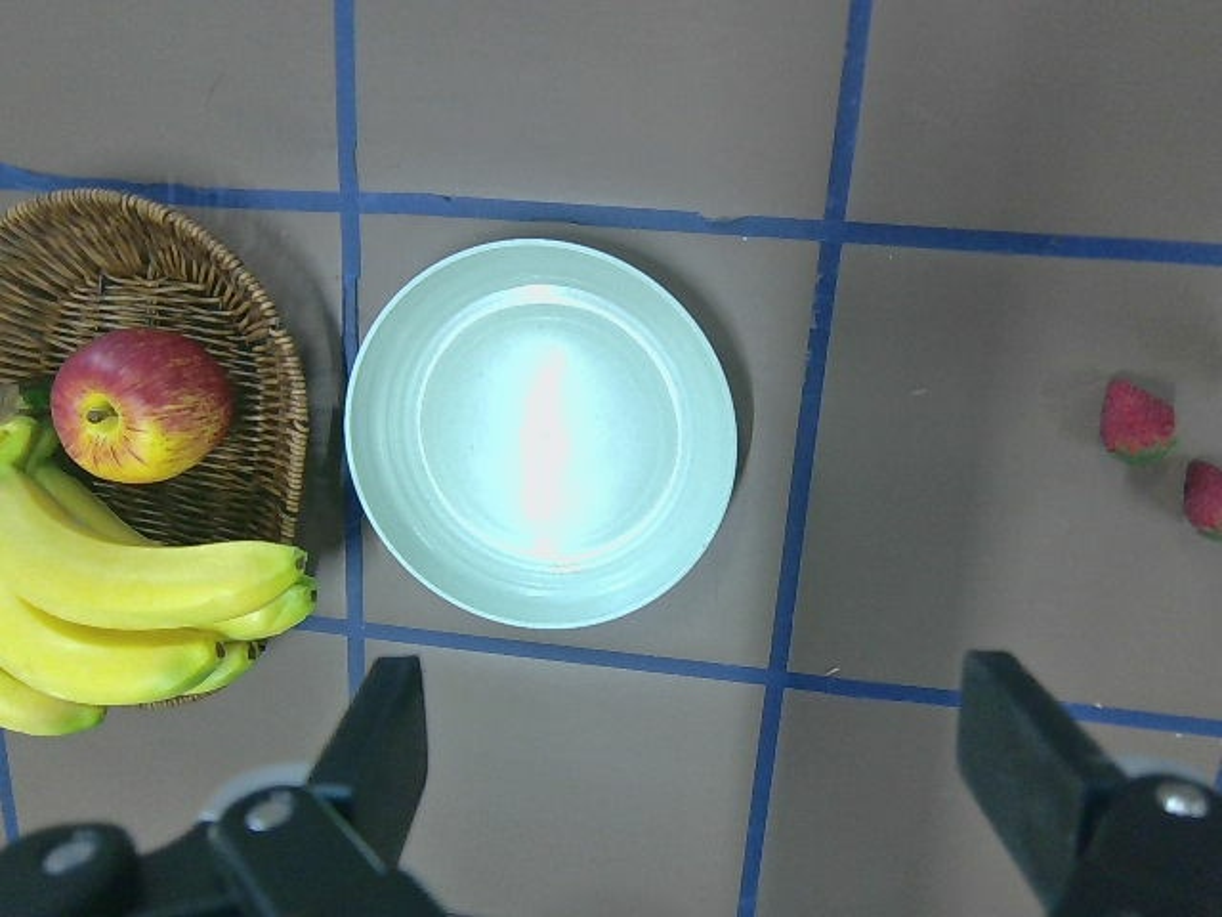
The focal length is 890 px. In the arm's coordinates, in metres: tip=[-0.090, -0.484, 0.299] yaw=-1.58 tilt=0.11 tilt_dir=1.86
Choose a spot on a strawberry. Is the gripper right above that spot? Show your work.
Strawberry: at (1135, 421)
Spot straight below the gripper: (725, 400)
Offset right in the picture ≈ 0.184 m
Offset up in the picture ≈ -0.008 m
Picture right, in the arm's axes = (cos(yaw), sin(yaw)) = (cos(-1.58), sin(-1.58)) = (-0.009, -1.000)
Picture up, in the arm's axes = (-sin(yaw), cos(yaw)) = (1.000, -0.009)
Move = offset right × picture right + offset up × picture up = 0.184 × (-0.009, -1.000) + (-0.008) × (1.000, -0.009) = (-0.010, -0.184) m
Target = tip + move = (-0.090, -0.484) + (-0.010, -0.184) = (-0.100, -0.668) m
Length of the move = √((-0.010)² + (-0.184)²) = 0.184 m
Lined up (within 0.02 m)? 0.184 ≥ 0.02, so no
